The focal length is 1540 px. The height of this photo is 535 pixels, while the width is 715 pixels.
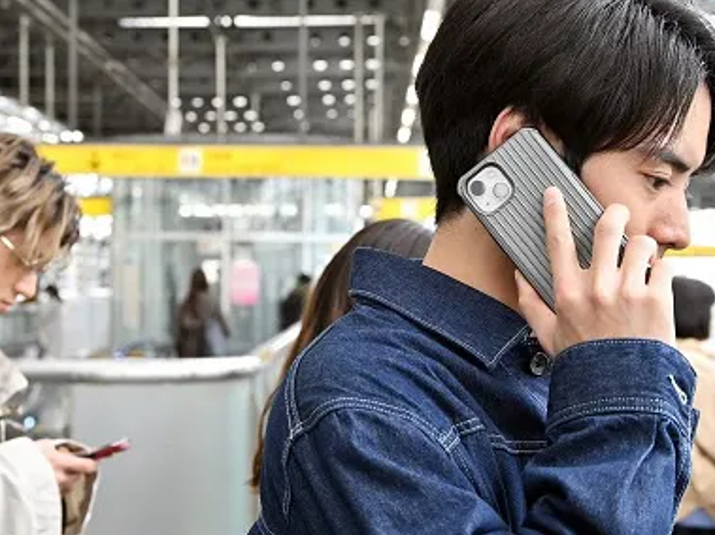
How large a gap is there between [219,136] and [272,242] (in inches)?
236

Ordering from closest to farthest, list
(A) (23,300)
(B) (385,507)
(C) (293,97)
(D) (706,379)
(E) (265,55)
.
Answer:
(B) (385,507), (A) (23,300), (D) (706,379), (E) (265,55), (C) (293,97)

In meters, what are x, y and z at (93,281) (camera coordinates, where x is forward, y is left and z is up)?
(37.51, 6.47, -0.34)

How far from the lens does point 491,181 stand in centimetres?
116

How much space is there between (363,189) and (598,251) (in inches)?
839

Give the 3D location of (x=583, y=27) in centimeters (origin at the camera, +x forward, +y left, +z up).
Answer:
(118, -17, 18)

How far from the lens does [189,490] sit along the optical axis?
6.35 meters

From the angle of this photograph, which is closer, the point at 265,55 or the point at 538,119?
the point at 538,119

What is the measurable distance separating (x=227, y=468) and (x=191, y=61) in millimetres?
18884

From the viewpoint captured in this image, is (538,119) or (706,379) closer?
(538,119)

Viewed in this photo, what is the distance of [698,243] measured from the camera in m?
13.3

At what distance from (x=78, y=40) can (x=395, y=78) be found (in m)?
6.56

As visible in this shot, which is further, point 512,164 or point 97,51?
point 97,51

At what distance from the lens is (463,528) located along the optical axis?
1036 millimetres

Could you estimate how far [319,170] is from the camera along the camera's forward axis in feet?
42.6

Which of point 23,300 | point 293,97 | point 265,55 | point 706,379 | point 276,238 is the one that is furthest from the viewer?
point 293,97

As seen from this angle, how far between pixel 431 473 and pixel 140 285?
17.4m

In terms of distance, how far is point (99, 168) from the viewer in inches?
497

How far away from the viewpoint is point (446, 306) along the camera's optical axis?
1.19 metres

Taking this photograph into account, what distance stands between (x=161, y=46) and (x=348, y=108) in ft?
32.2

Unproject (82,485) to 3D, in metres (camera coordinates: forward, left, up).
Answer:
(2.59, 0.47, -0.37)

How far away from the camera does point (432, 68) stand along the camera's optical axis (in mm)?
1256

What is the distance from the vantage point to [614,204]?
115 cm
